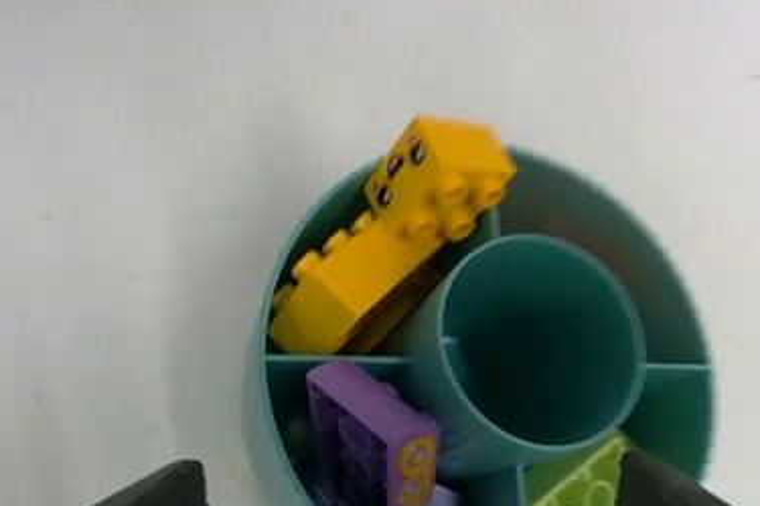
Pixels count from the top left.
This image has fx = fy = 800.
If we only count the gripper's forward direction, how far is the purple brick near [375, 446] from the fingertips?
3.7 centimeters
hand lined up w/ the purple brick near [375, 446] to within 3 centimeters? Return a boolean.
false
